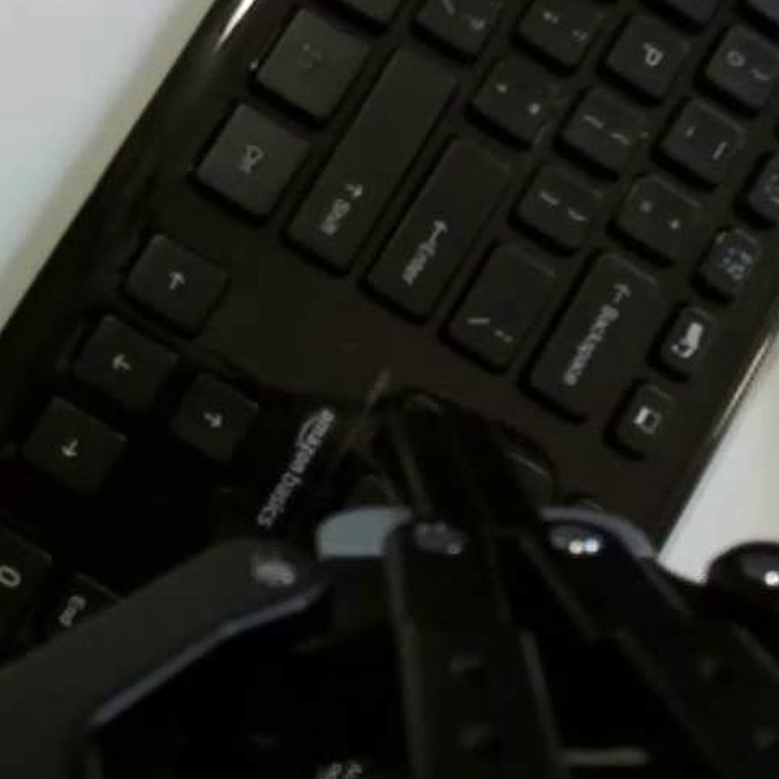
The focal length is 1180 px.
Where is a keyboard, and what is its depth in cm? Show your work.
Location: (474, 189)
Opposite edges: (118, 155), (676, 513)
Span in pixels = √((676 − 118)² + (513 − 155)²) = 663 px
Actual span ≈ 13.5 cm
Distance from the camera = focal length × actual span / span in pixels = 1180 × 13.5 / 663 = 24.0 cm
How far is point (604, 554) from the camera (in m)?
0.126
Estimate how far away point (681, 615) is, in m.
0.106
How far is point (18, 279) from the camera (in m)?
0.246
